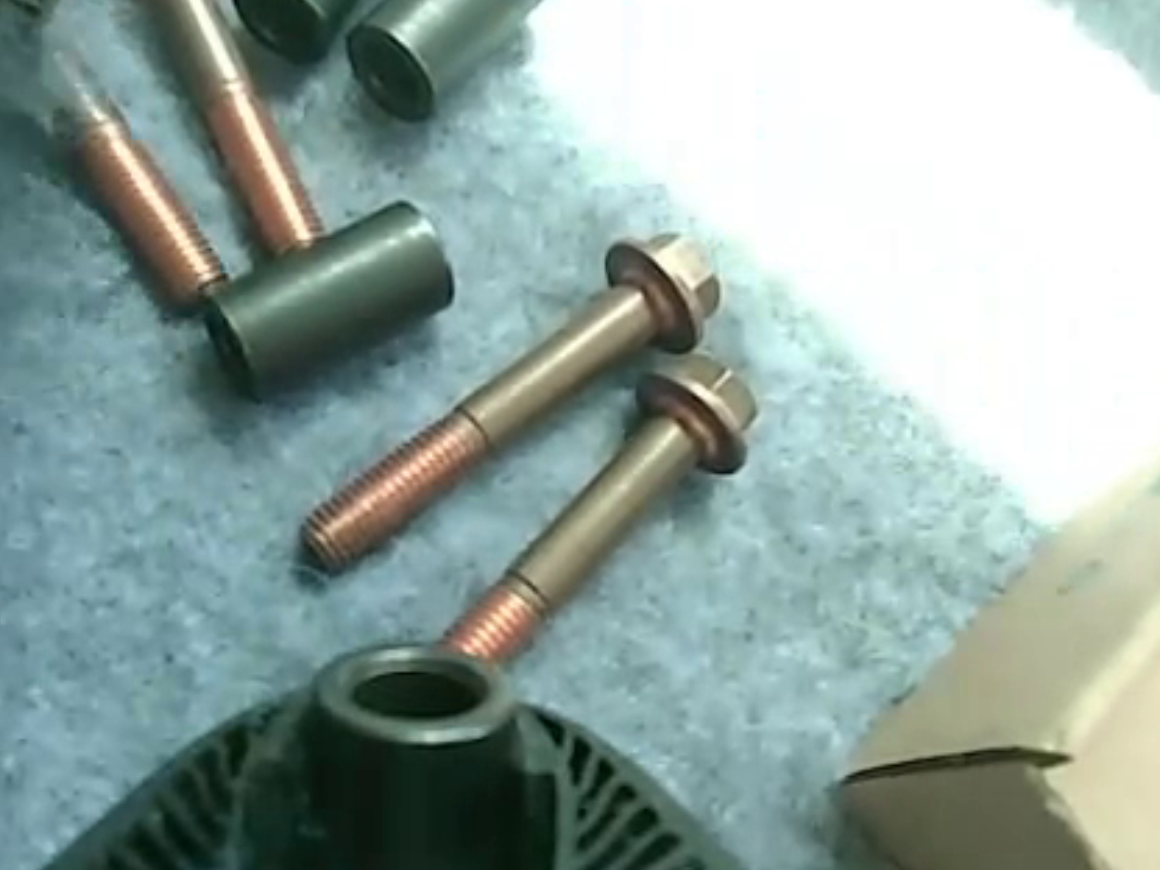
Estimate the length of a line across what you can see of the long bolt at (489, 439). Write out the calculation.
Actual size ~ 7.2 cm
Edges: (345, 567), (701, 254)
Size in the image = sqrt((701 - 345)**2 + (567 - 254)**2) = 474 px
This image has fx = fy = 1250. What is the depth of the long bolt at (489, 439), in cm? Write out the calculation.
Depth = focal length * actual size / size in the image = 1250 * 7.2 / 474 = 19.0 cm
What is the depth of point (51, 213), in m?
0.19
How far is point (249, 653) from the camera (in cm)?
17.7
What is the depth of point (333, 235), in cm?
18.5
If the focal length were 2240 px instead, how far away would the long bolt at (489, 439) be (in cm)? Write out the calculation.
Depth = focal length * actual size / size in the image = 2240 * 7.2 / 474 = 34.0 cm
